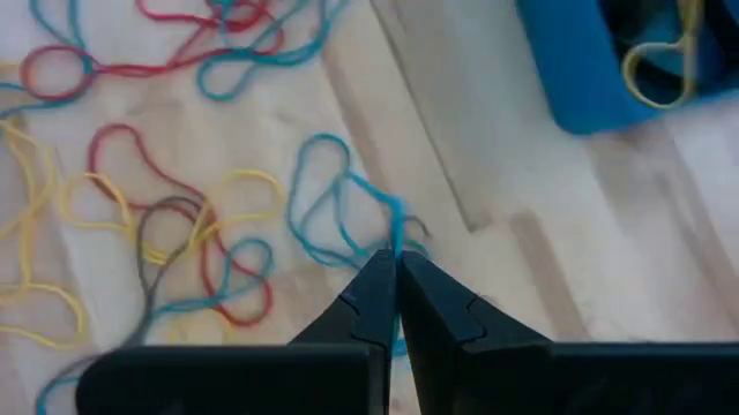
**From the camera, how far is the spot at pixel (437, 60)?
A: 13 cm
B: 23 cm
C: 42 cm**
B

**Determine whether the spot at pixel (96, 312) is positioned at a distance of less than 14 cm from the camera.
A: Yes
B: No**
B

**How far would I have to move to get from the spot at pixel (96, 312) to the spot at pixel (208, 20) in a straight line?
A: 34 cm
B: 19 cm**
B

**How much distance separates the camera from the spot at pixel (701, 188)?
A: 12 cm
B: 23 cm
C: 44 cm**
B

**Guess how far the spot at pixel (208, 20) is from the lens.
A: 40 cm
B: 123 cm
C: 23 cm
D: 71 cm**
C

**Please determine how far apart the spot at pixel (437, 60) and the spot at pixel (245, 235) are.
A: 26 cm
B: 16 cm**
B

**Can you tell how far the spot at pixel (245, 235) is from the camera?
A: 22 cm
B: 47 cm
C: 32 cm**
A

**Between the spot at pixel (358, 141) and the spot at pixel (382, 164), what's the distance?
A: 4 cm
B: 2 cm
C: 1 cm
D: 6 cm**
B

